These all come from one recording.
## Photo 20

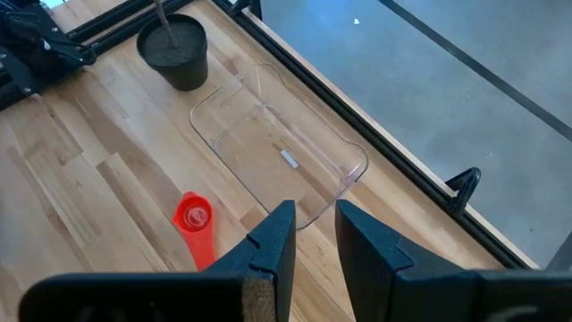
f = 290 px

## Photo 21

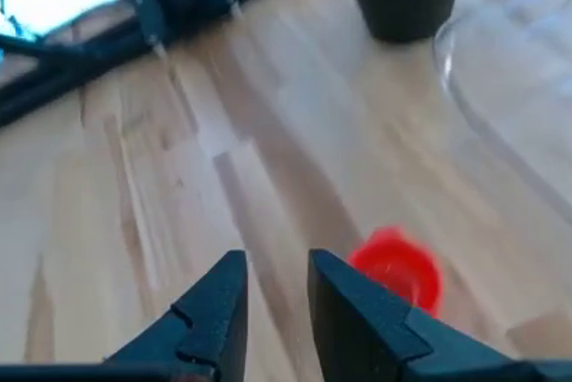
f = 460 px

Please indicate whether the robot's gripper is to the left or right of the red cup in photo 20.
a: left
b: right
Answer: b
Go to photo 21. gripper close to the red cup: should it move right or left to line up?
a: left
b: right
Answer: b
